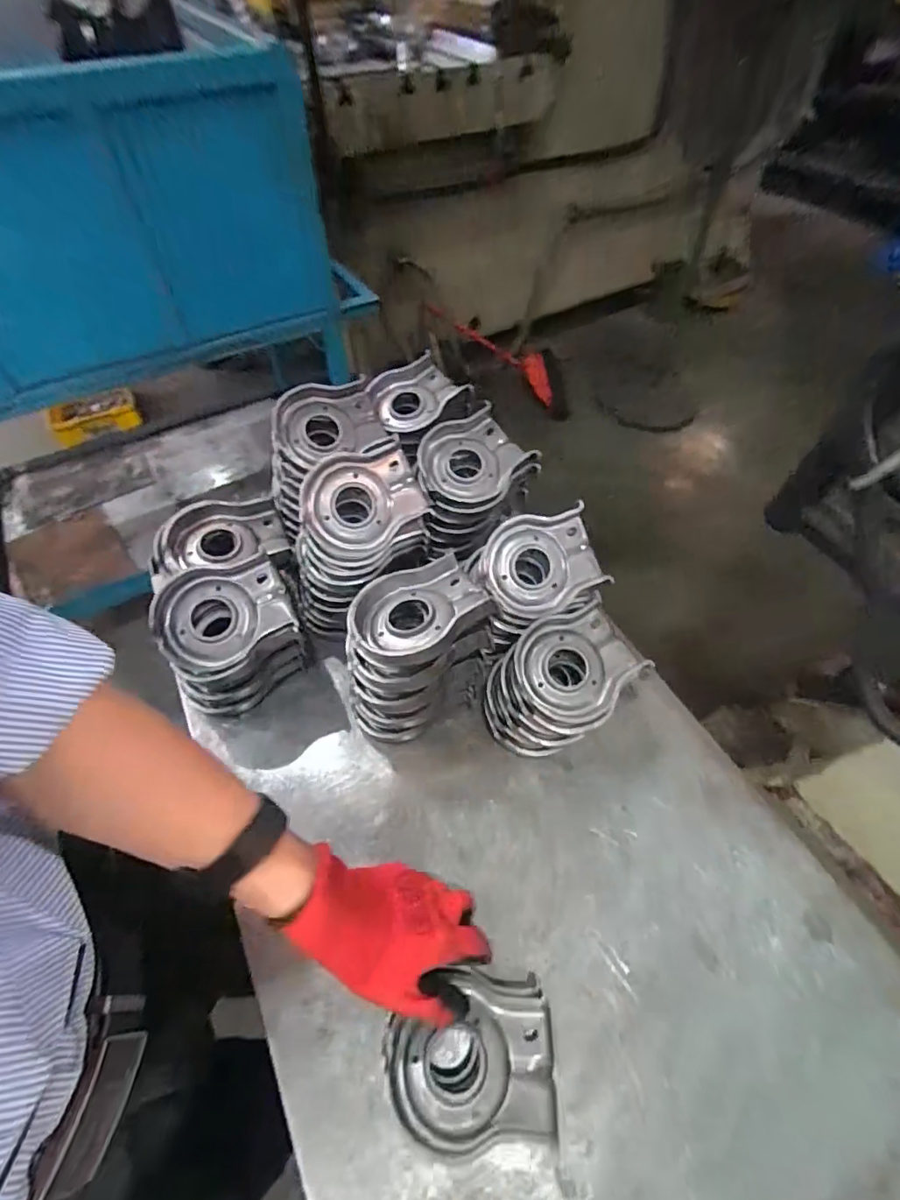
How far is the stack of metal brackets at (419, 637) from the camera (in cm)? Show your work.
Edges: (414, 568), (414, 738)
Real span ≈ 17.6 cm
Span in the image = 738 - 568 = 170 px
Focal length ≈ 510 px
Distance = focal length × real span / span in the image = 510 × 17.6 / 170 = 52.8 cm
